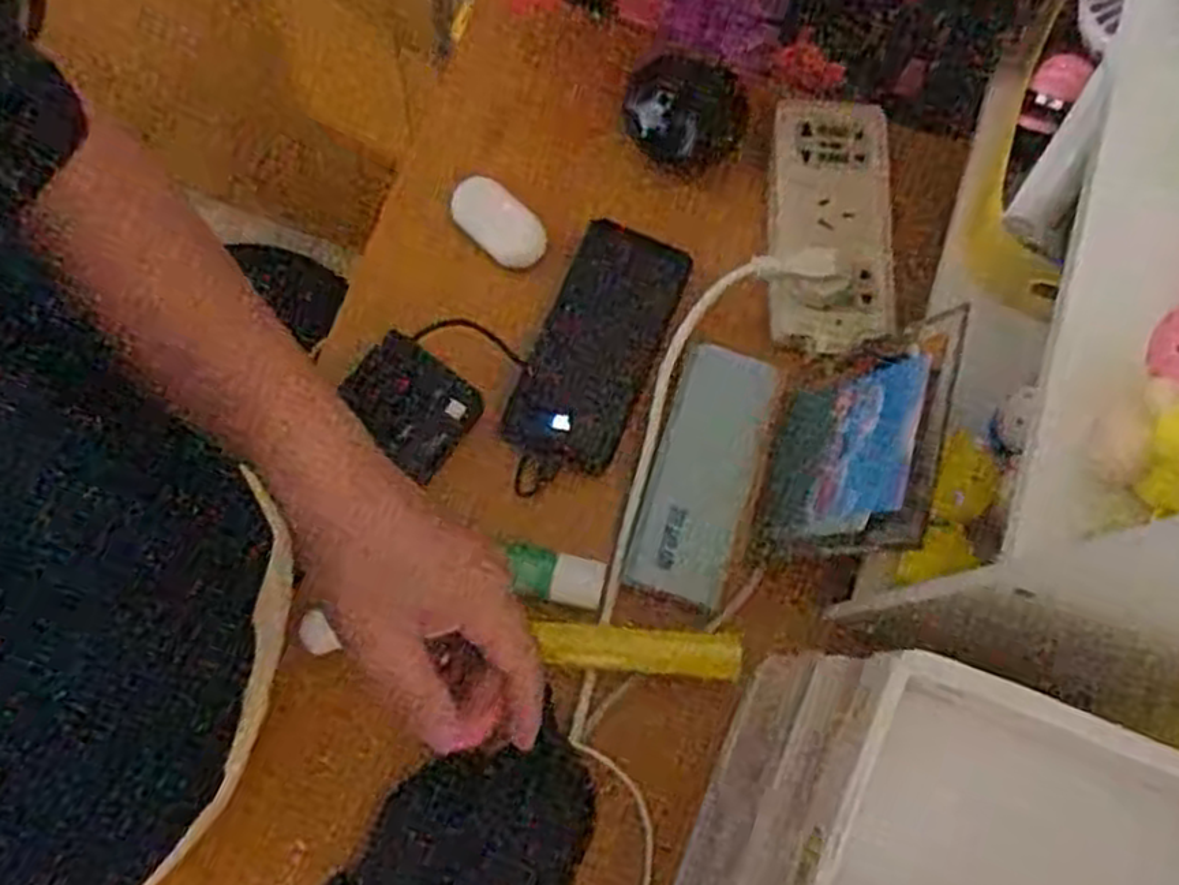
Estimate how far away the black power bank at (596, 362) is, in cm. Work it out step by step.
Edge pixels: (646, 235), (546, 462)
Actual size ≈ 15.8 cm
Apparent size = √((646 - 546)² + (462 - 235)²) = 248 px
Focal length ≈ 980 px
Depth = focal length · actual size / apparent size = 980 · 15.8 / 248 = 62.4 cm
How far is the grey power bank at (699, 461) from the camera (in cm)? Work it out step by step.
Edge pixels: (740, 353), (670, 597)
Actual size ≈ 15.4 cm
Apparent size = √((740 - 670)² + (597 - 353)²) = 254 px
Depth = focal length · actual size / apparent size = 980 · 15.4 / 254 = 59.4 cm
